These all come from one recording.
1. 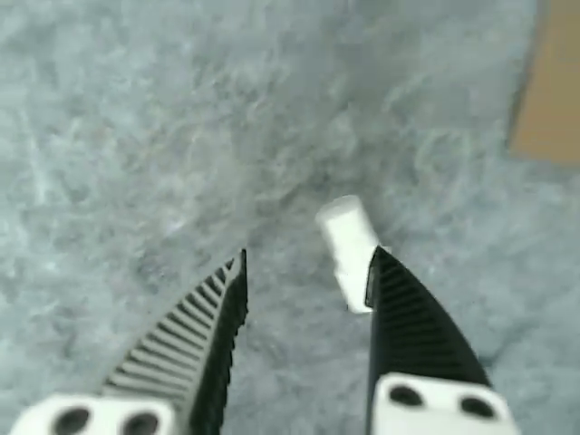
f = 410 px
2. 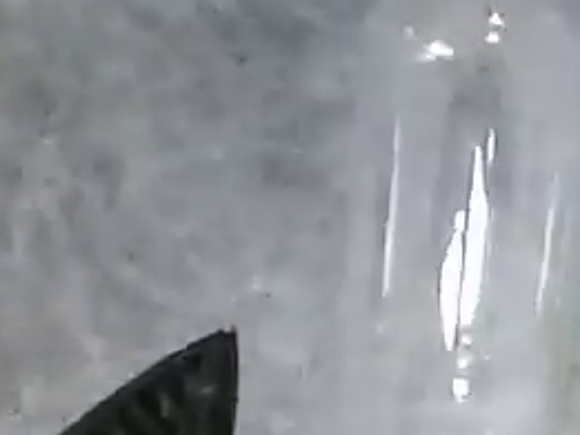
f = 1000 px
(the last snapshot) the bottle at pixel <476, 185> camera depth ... 20.1 cm.
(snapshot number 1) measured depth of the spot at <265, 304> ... 16.2 cm.
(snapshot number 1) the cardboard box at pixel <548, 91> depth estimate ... 15.6 cm.
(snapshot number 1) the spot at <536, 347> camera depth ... 18.2 cm.
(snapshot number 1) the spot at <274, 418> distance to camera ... 17.3 cm.
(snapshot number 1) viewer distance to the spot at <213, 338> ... 9.5 cm.
